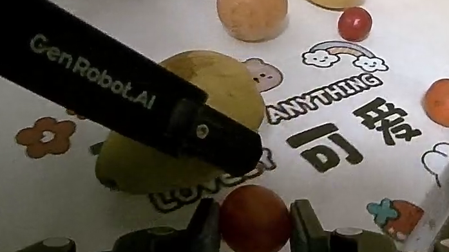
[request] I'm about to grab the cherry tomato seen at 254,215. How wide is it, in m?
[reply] approx. 0.021 m
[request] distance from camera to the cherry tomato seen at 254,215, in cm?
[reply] approx. 13.2 cm
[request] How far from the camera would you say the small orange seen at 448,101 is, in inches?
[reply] approx. 10.4 in
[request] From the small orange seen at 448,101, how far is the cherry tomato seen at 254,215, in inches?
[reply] approx. 7.0 in
